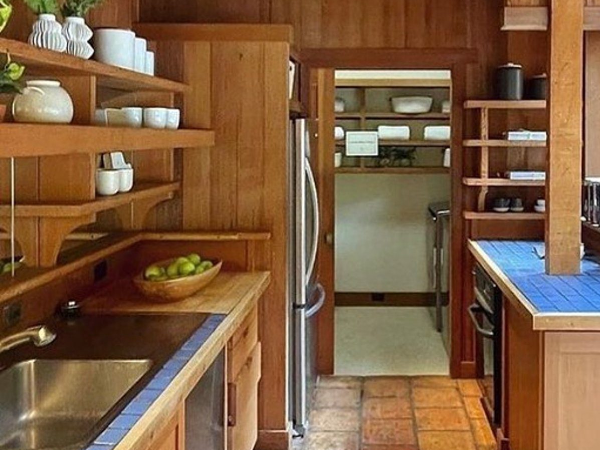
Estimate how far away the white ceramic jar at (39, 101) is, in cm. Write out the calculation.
Edge pixels: (11, 103), (73, 103)
Physical size ≈ 16.4 cm
Size in the image = 73 - 11 = 62 px
Focal length ≈ 760 px
Depth = focal length * physical size / size in the image = 760 * 16.4 / 62 = 201.0 cm
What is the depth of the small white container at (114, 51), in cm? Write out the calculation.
Edge pixels: (93, 47), (134, 47)
Physical size ≈ 14.5 cm
Size in the image = 134 - 93 = 41 px
Depth = focal length * physical size / size in the image = 760 * 14.5 / 41 = 268.8 cm
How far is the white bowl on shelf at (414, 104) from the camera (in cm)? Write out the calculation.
Edge pixels: (391, 105), (432, 105)
Physical size ≈ 36.4 cm
Size in the image = 432 - 391 = 41 px
Depth = focal length * physical size / size in the image = 760 * 36.4 / 41 = 674.7 cm
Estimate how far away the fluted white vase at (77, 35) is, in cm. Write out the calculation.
Edge pixels: (77, 16), (77, 57)
Physical size ≈ 12.4 cm
Size in the image = 57 - 16 = 41 px
Depth = focal length * physical size / size in the image = 760 * 12.4 / 41 = 229.9 cm
